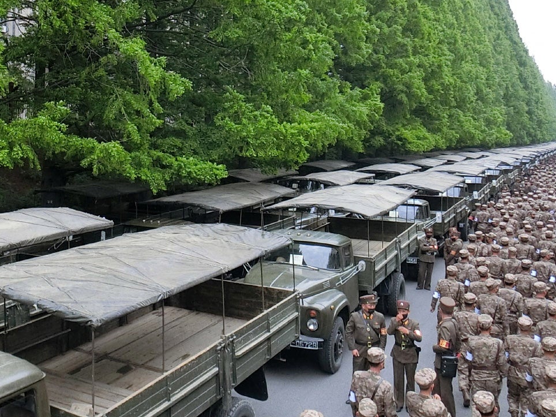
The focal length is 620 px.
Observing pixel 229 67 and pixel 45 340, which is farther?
pixel 229 67

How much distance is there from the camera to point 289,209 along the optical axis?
14984mm

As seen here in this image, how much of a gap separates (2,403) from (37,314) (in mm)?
3580

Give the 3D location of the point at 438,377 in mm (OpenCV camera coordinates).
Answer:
(1992, 2174, 8580)

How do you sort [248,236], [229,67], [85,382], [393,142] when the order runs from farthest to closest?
[393,142], [229,67], [248,236], [85,382]

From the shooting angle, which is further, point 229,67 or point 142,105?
point 229,67

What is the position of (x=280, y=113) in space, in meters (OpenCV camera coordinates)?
(-0.03, -2.49, 16.42)

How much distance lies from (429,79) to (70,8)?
85.6 feet

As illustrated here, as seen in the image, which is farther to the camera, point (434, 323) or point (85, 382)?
point (434, 323)

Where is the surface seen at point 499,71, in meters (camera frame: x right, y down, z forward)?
(20.36, -13.06, 63.55)

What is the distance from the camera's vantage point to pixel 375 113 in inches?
964

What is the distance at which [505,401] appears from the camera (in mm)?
9301

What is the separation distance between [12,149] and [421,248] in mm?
9860

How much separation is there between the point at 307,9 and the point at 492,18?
58338mm

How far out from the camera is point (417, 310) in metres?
13.7

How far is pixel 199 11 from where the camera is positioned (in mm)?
15744

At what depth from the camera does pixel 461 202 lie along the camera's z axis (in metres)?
22.3

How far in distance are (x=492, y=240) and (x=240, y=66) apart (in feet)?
24.2

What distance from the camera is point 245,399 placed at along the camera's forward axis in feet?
22.3

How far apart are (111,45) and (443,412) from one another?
10056 mm

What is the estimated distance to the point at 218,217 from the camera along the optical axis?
49.8ft

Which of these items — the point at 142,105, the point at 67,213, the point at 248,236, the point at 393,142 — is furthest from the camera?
the point at 393,142

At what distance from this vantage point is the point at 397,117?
30896mm
